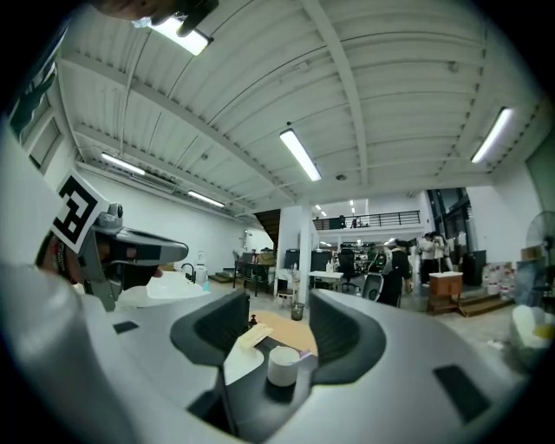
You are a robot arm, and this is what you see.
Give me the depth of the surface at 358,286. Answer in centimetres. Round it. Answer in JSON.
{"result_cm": 299}

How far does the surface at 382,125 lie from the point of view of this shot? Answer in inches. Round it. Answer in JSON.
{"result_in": 50}

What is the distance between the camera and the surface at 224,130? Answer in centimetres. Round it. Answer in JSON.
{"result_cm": 168}

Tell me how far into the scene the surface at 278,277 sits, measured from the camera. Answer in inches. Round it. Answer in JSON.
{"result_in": 116}

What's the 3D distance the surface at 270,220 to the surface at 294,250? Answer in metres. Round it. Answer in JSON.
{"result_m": 1.64}

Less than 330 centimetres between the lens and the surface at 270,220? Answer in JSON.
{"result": false}

